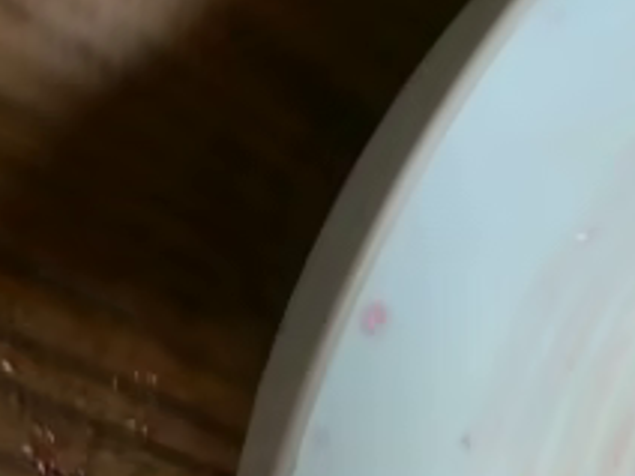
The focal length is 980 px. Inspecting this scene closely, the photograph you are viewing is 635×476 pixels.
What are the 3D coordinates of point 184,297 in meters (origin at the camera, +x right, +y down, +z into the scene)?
(-0.017, 0.008, 0.121)

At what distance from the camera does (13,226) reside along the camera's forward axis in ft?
0.364

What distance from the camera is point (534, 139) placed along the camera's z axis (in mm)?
95

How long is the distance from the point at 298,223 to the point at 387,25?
0.027 m

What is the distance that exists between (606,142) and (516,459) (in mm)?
35

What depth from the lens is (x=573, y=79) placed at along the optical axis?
0.095 meters

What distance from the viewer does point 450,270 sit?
95 mm

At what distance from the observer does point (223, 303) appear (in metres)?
0.123

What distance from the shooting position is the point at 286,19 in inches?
4.50

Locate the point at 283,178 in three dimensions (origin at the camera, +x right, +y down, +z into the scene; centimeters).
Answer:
(-0.5, -0.7, 12.1)

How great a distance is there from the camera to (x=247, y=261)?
123 mm

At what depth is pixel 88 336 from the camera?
0.388 ft

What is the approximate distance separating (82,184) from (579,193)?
0.180 ft

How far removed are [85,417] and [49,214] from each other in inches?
1.08

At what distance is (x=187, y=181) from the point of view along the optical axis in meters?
0.117

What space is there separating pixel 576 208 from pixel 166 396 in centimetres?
5.7

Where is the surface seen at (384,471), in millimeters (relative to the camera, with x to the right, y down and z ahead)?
(6, 23, 98)
